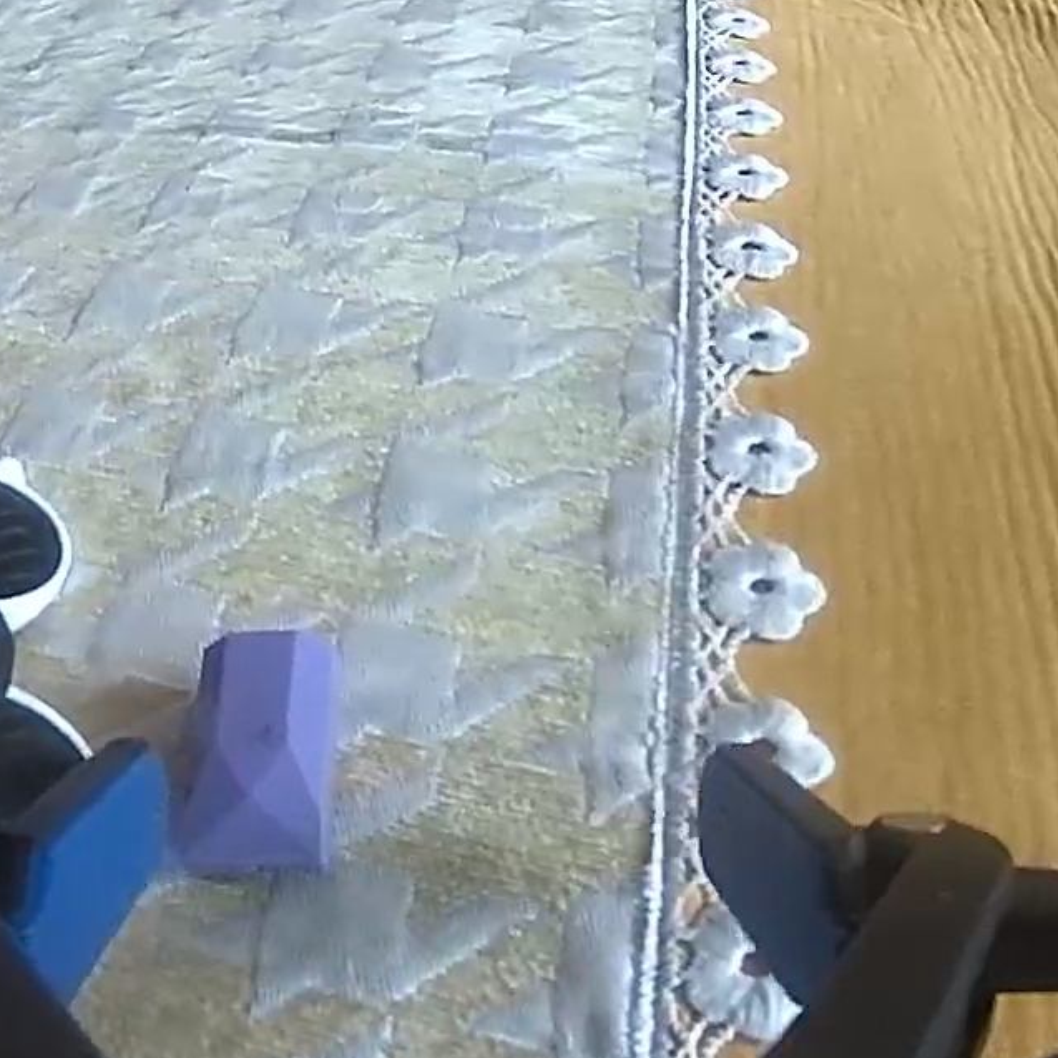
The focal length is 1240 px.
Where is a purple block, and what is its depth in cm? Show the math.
Pixel: (256, 808)
Edges: (186, 749), (332, 756)
Size in the image = √((332 − 186)² + (756 − 749)²) = 146 px
True size ≈ 2.1 cm
Distance = focal length × true size / size in the image = 1240 × 2.1 / 146 = 17.8 cm
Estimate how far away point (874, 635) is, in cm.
19.6
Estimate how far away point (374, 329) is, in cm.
26.8
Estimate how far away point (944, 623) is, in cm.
19.6
